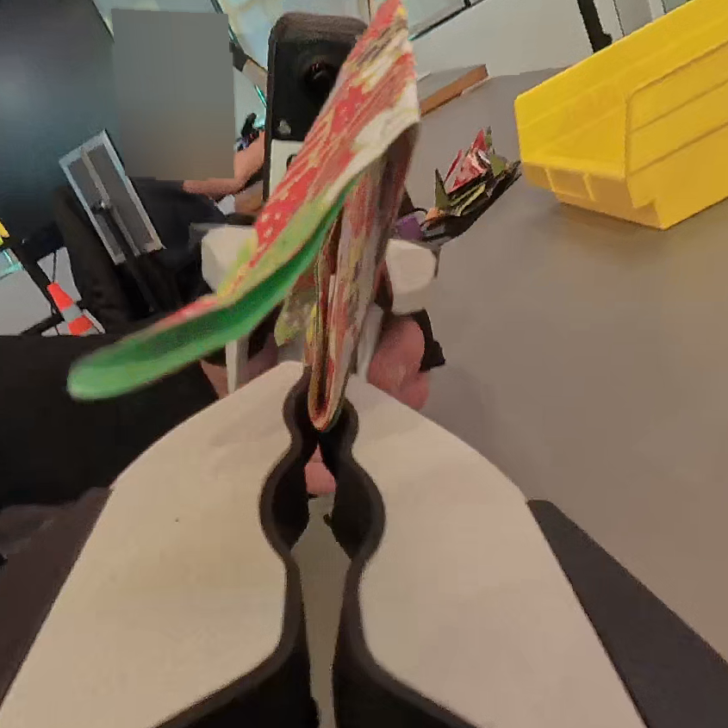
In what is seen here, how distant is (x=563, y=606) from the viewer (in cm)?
7.7

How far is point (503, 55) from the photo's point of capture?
5.107 metres

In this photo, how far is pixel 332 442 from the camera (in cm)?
11.7

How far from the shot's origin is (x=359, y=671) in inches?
2.69

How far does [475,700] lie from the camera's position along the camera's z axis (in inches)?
2.58

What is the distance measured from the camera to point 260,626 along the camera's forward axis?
72 mm

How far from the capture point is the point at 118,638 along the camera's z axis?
6.9 cm

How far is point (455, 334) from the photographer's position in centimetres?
53.2

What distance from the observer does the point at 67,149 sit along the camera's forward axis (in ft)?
11.697
